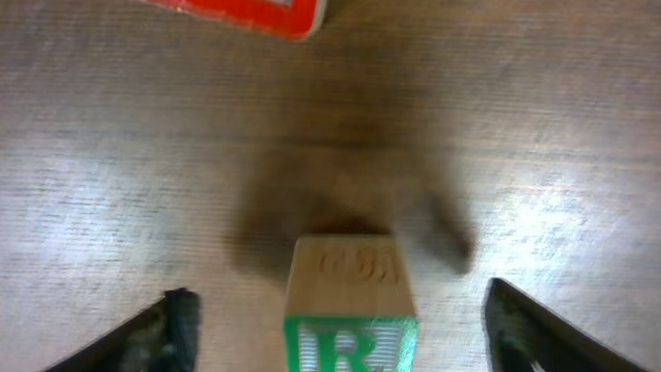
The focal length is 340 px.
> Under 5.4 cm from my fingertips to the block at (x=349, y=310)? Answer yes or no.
yes
